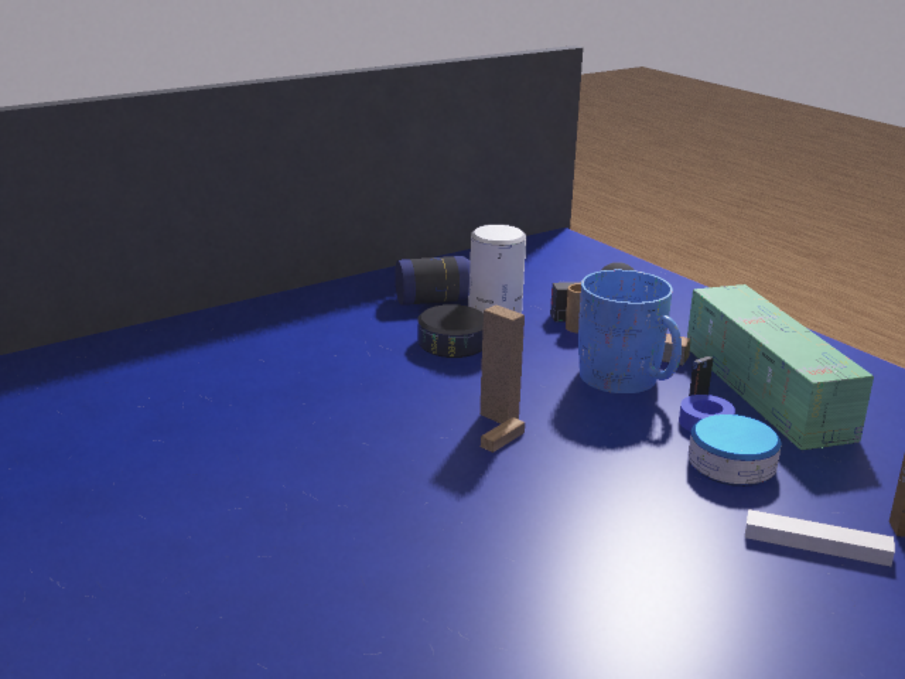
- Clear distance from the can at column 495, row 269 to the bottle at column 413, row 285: 3.2 centimeters
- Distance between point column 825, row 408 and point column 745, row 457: 12.3 centimeters
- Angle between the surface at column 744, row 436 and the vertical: 90°
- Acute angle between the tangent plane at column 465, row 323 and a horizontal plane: 1°
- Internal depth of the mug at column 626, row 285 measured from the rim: 10.5 centimeters
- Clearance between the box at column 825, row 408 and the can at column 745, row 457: 4.0 centimeters
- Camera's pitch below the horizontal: 25°
